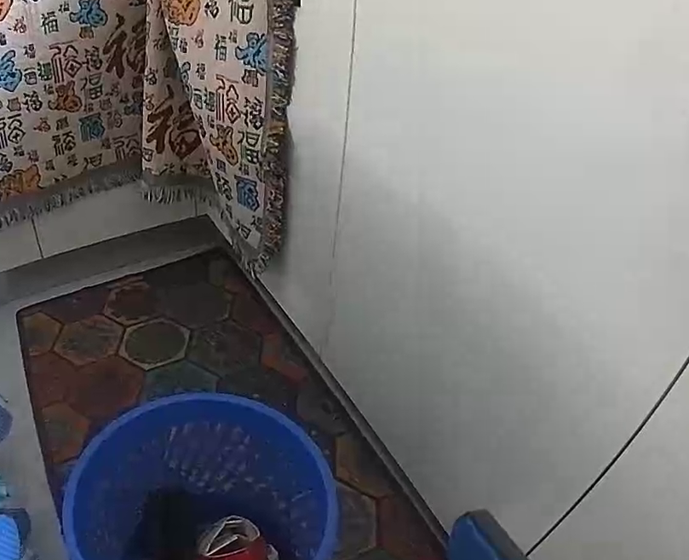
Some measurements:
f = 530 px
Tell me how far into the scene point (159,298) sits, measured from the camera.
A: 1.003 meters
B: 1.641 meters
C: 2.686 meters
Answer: A
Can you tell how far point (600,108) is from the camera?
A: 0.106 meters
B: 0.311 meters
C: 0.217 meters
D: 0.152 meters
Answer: B
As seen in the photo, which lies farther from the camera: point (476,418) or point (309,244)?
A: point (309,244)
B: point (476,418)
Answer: A
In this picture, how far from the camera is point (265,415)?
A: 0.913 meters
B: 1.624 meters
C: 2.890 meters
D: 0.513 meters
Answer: D
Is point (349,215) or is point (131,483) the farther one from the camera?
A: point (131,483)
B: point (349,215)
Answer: B
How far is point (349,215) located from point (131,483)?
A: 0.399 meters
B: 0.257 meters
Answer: A
